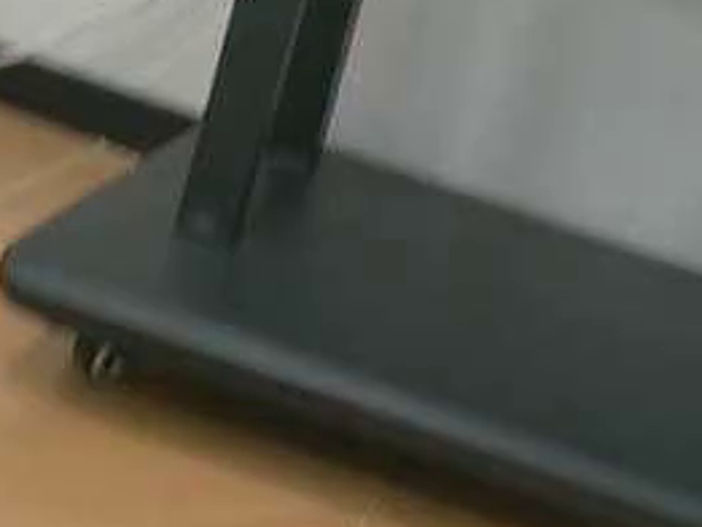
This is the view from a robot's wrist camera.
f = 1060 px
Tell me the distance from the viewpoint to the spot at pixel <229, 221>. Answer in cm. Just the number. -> 69.8
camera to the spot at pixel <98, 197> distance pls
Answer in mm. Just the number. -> 717
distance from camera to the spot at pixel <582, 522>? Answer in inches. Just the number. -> 26.0
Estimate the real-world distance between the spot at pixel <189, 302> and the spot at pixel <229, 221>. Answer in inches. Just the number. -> 4.0
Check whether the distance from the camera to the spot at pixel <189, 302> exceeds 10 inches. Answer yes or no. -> Yes
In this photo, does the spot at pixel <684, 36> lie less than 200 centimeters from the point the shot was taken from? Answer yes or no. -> Yes
